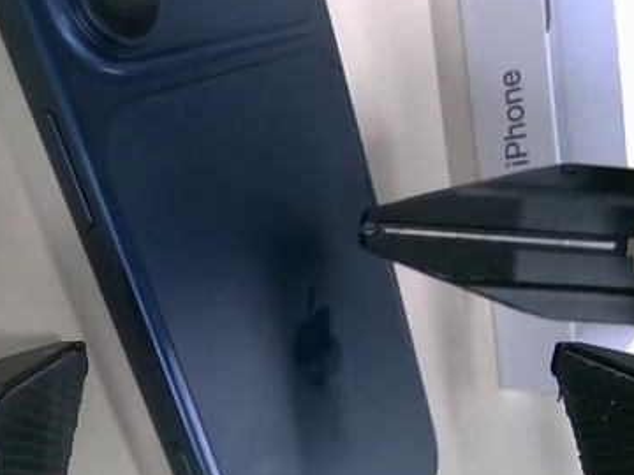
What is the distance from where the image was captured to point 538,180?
0.137 m

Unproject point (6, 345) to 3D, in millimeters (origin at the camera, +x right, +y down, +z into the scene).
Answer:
(-42, 15, 89)

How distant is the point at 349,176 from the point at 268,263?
0.105 feet

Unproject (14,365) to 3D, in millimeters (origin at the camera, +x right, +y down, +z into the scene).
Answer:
(-37, 16, 81)

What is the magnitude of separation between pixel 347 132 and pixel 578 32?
176 mm

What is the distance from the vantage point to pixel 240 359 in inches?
4.56

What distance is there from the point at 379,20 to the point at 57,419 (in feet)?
0.452

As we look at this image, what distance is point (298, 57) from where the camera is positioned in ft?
0.443

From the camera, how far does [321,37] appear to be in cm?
14.2

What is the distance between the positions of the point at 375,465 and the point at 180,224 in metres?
0.076

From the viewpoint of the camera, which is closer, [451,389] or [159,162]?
[159,162]

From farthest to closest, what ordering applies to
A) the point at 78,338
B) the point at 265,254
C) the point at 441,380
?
the point at 441,380 → the point at 265,254 → the point at 78,338

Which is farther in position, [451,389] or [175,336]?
[451,389]

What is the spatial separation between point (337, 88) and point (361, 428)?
0.071 meters

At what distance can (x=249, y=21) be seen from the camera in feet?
0.407

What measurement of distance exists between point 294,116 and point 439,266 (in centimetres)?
4.1

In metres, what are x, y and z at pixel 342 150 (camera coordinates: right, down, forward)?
(0.005, -0.017, 0.144)

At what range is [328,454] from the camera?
13.5 centimetres

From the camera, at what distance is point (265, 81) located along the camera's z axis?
0.415 feet

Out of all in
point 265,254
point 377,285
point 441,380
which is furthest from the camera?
point 441,380

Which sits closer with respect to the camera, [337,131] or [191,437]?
[191,437]

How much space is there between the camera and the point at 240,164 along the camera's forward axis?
0.119 m

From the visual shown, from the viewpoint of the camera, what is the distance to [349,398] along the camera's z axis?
0.142m
